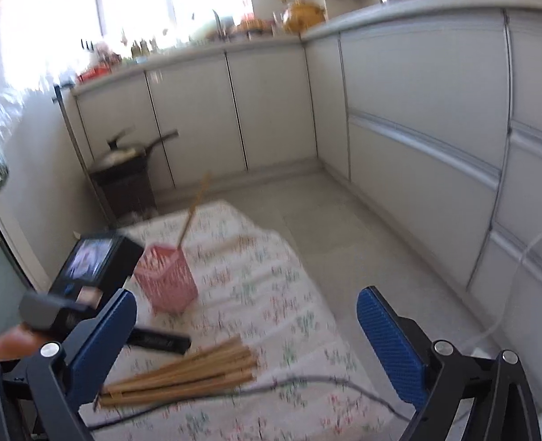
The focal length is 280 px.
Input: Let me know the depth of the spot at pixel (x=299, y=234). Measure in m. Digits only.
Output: 1.068
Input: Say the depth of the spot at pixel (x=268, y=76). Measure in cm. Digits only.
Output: 123.5
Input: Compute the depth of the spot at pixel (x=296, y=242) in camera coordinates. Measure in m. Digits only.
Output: 1.020
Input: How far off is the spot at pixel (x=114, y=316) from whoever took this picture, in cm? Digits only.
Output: 8.6
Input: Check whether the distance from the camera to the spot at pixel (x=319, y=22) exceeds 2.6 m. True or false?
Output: false
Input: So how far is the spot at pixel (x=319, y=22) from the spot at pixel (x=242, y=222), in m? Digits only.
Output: 1.097
